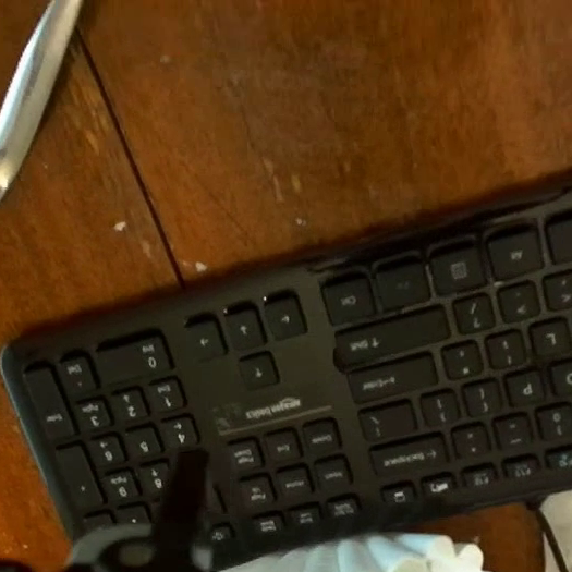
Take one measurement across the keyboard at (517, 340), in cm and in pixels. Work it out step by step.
Actual size ≈ 13.2 cm
Endpoints: (479, 209), (560, 489)
Size in pixels = sqrt((560 - 479)^2 + (489 - 209)^2) = 291 px
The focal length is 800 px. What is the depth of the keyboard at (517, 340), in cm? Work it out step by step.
Depth = focal length * actual size / size in pixels = 800 * 13.2 / 291 = 36.3 cm
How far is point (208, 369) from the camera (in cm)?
36.8
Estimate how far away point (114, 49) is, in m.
0.332
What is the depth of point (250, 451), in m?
0.378
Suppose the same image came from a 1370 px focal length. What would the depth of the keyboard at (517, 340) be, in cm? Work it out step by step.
Depth = focal length * actual size / size in pixels = 1370 * 13.2 / 291 = 62.1 cm
